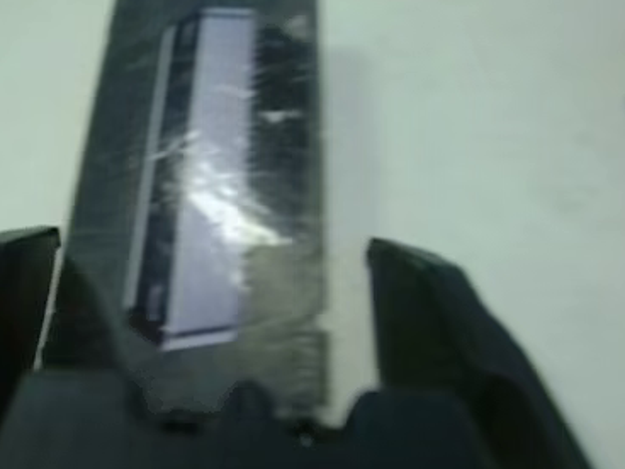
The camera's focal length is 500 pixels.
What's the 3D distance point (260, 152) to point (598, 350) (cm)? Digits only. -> 8.2
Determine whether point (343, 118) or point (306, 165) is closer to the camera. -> point (306, 165)
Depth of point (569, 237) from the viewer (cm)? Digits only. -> 12.9
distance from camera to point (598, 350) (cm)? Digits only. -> 11.6
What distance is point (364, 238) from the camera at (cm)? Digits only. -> 12.7
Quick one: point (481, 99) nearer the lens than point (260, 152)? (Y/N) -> N
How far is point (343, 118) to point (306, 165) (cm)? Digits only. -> 4.5
